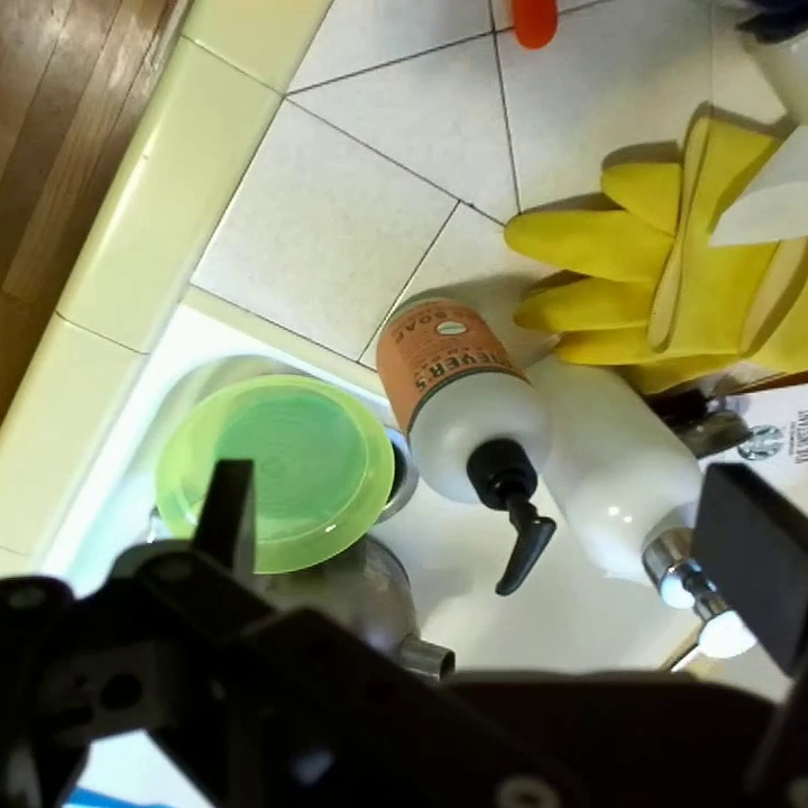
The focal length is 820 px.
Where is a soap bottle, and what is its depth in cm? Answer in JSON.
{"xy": [469, 411], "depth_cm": 36.4}
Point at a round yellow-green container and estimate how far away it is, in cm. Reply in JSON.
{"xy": [284, 422], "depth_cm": 62.7}
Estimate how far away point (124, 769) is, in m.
0.850
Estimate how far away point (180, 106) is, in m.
0.389
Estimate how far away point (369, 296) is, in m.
0.457
